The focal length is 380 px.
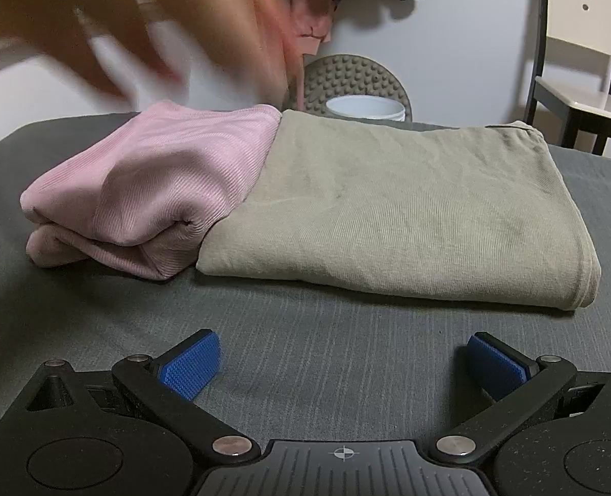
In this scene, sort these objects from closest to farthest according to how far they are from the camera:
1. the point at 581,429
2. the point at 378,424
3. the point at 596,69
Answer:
1. the point at 581,429
2. the point at 378,424
3. the point at 596,69

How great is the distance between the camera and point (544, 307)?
167 mm

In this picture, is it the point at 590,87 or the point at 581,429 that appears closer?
the point at 581,429

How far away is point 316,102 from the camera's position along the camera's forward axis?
1369mm

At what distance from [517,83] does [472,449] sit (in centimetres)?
140.6

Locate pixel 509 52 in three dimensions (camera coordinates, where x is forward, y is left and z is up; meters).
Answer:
(1.073, -0.668, 0.671)

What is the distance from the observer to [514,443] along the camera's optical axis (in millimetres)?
58

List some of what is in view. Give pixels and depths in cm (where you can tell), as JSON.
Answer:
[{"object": "pink garment", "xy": [150, 192], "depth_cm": 19.3}, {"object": "grey bed", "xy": [344, 375]}, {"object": "olive garment", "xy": [395, 217]}]

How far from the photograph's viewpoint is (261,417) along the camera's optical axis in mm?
131

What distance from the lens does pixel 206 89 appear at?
112.0 centimetres

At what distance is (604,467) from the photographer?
4.5 centimetres

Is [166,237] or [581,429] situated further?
[166,237]

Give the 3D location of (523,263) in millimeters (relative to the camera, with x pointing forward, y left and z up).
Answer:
(169, -105, -7)

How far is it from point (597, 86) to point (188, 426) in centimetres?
149.8

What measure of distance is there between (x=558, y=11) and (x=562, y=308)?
122.0 cm

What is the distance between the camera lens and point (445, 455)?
2.33 inches

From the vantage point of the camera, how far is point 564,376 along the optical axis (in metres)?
0.08

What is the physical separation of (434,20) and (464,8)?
0.367 ft
